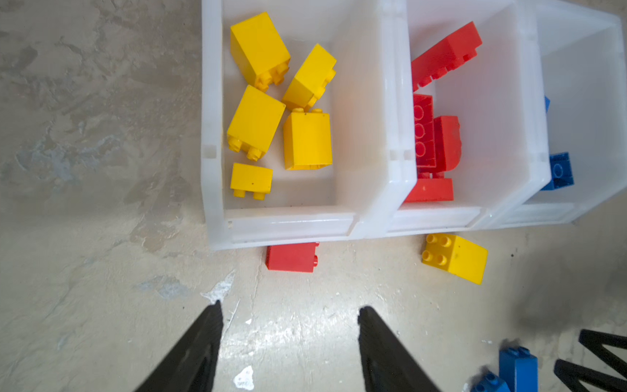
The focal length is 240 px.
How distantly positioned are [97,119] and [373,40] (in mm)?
208

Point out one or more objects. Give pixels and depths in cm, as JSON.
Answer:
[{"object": "yellow-filled bin", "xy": [213, 84], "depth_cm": 12.6}, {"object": "red oblong brick", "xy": [291, 258], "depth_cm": 19.7}]

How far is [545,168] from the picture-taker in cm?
19.5

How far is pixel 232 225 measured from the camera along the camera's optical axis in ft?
0.517

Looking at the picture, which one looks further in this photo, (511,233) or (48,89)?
(511,233)

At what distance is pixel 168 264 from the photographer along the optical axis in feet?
0.597

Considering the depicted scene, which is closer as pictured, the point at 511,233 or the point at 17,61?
the point at 17,61

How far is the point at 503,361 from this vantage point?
0.900 feet

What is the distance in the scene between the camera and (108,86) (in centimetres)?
17.1

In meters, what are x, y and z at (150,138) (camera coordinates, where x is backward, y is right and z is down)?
(-0.179, -0.128, -0.043)

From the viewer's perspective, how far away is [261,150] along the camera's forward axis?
0.174 metres

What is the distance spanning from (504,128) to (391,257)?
0.137 m

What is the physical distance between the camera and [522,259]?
0.963 feet

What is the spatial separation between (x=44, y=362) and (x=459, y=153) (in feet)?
1.160

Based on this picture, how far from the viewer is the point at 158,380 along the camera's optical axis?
0.061 m

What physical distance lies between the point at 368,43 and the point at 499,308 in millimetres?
286

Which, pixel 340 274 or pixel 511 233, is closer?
pixel 340 274

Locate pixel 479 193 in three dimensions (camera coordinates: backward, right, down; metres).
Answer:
(-0.224, 0.142, -0.003)
